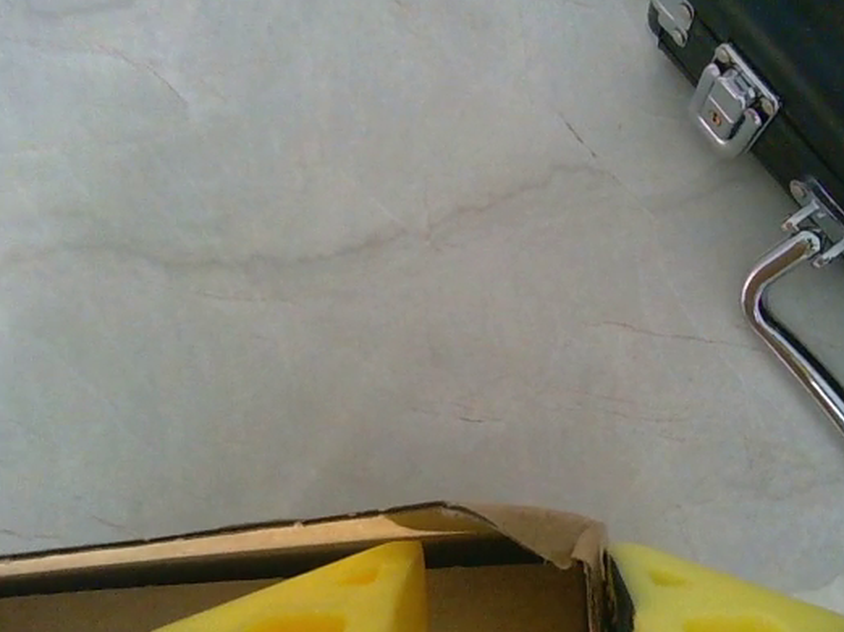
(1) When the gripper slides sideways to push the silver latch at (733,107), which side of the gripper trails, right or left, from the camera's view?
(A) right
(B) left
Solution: B
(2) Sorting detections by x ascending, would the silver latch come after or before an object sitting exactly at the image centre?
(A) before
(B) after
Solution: B
